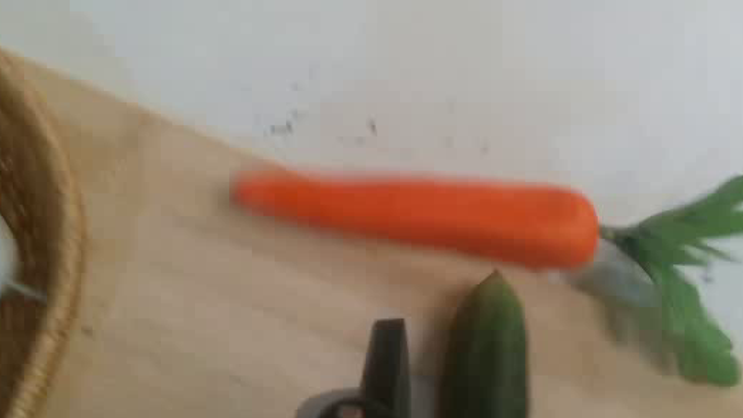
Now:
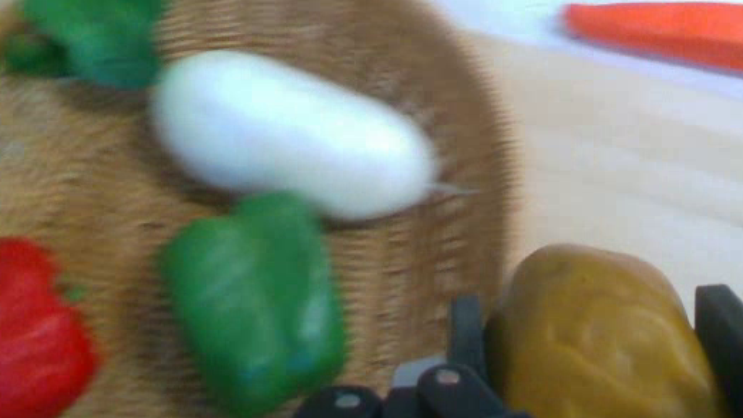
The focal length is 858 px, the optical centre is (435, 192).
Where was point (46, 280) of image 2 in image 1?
out of view
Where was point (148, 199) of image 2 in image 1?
out of view
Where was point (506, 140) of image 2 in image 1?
[65, 247]
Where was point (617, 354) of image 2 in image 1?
out of view
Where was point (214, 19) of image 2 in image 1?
out of view
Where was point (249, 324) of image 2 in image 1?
out of view
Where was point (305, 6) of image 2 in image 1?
out of view
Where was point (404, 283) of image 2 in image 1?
out of view
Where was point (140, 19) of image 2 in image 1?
out of view
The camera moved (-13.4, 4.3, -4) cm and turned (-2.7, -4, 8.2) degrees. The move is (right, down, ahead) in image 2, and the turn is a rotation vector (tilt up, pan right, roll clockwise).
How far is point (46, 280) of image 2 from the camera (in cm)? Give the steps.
Same point in image 1: out of view, so can't triangulate
Estimated depth ~ 33.5 cm
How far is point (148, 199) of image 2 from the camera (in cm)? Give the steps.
Same point in image 1: out of view, so can't triangulate
Estimated depth ~ 41.0 cm
